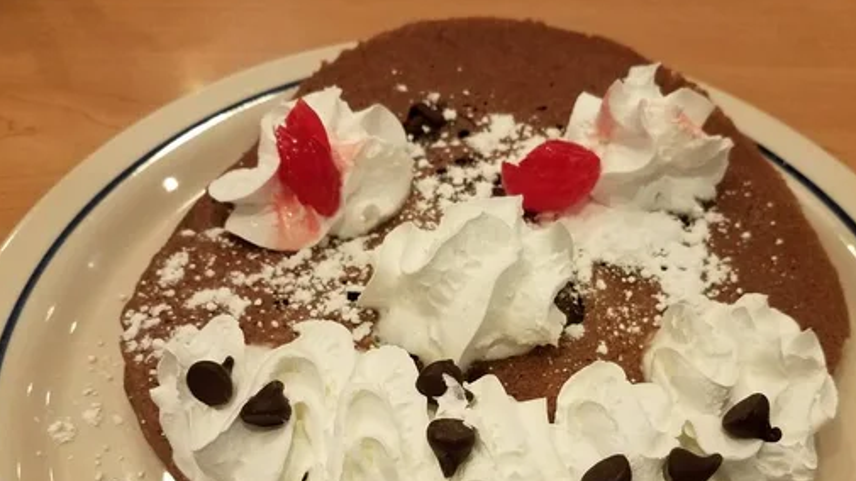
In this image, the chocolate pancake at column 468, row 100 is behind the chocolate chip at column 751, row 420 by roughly 0.069 meters.
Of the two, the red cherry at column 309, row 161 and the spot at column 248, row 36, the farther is the spot at column 248, row 36.
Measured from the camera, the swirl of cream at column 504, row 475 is 0.301 meters away.
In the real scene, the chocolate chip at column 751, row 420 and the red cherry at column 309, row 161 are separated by 0.117 meters, point to point.
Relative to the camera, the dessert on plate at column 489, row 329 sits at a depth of 0.324 meters.
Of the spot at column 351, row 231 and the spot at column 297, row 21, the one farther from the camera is the spot at column 297, row 21.
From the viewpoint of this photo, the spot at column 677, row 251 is 0.346 meters away.
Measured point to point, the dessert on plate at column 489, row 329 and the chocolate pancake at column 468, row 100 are 0.077 meters apart.
